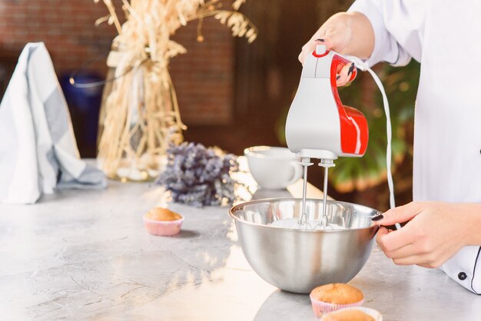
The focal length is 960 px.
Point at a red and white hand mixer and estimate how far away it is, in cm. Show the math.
Position in the image: (327, 120)
Opposite edges: (323, 44), (326, 226)
Span in the image = √((326 − 323)² + (226 − 44)²) = 182 px
True span ≈ 23.6 cm
Depth = focal length × true span / span in the image = 960 × 23.6 / 182 = 124.5 cm
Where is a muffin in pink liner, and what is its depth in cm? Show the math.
Position in the image: (335, 298)
Opposite edges: (310, 301), (363, 294)
Span in the image = √((363 − 310)² + (301 − 294)²) = 53 px
True span ≈ 6.7 cm
Depth = focal length × true span / span in the image = 960 × 6.7 / 53 = 121.4 cm
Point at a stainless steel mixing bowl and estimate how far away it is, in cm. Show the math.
Position in the image: (304, 246)
Opposite edges: (240, 238), (372, 246)
Span in the image = √((372 − 240)² + (246 − 238)²) = 132 px
True span ≈ 17.6 cm
Depth = focal length × true span / span in the image = 960 × 17.6 / 132 = 128.0 cm
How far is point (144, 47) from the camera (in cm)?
205.7
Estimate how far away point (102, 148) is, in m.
2.112
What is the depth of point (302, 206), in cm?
136.3
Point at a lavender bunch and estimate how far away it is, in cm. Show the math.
Position in the image: (199, 175)
Opposite edges: (166, 167), (234, 183)
Span in the image = √((234 − 166)² + (183 − 167)²) = 70 px
True span ≈ 13.7 cm
Depth = focal length × true span / span in the image = 960 × 13.7 / 70 = 187.9 cm
